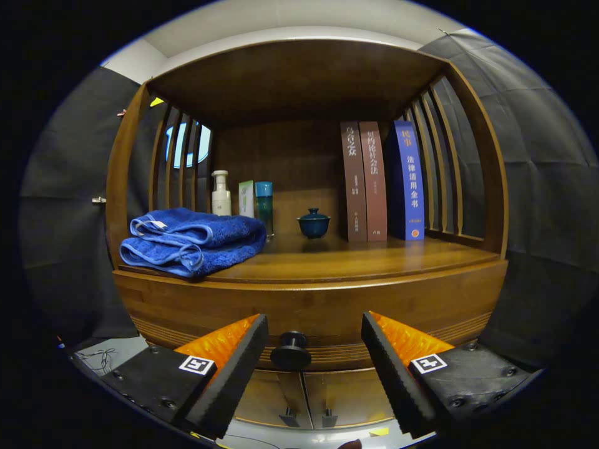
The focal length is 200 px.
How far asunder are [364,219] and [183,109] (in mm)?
494

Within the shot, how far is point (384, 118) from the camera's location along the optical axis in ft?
1.521

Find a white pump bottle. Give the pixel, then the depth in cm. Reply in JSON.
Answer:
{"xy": [221, 195], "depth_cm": 42.5}

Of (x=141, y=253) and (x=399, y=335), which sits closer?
(x=399, y=335)

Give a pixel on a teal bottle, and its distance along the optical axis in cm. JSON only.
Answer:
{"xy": [265, 203], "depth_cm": 42.1}

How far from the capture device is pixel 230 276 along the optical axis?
195mm

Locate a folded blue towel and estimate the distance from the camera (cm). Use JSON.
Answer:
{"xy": [190, 240], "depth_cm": 21.1}

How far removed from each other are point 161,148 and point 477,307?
0.581 metres

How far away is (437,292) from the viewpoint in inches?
6.27

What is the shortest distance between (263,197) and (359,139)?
0.234 meters

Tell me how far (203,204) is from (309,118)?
1.273ft

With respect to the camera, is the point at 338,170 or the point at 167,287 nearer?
the point at 167,287

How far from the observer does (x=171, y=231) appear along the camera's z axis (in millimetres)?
228

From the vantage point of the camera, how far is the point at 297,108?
0.436 meters

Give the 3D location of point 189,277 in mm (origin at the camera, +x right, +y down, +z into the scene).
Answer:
(-117, 62, 186)

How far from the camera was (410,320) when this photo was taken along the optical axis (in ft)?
0.537

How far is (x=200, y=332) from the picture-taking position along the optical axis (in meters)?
0.185

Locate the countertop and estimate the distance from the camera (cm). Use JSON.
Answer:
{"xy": [349, 255], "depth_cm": 26.1}

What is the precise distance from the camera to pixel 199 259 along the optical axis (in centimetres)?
18.1

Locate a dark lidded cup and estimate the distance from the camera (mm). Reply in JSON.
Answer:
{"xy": [313, 224], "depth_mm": 404}

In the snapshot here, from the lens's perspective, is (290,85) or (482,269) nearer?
(482,269)

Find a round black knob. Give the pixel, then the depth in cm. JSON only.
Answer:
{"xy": [291, 351], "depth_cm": 14.1}

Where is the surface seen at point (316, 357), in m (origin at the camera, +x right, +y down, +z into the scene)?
(0.013, 0.150, 0.161)
